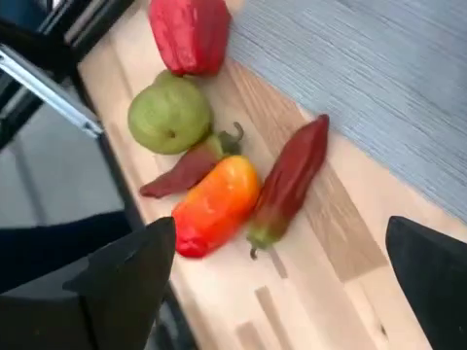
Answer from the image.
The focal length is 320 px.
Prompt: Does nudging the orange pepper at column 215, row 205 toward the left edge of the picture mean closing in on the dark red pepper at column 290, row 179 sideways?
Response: no

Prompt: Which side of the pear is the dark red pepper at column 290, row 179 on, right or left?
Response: right

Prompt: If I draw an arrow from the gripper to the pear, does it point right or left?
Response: left

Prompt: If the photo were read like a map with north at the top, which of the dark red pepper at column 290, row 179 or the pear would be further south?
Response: the dark red pepper

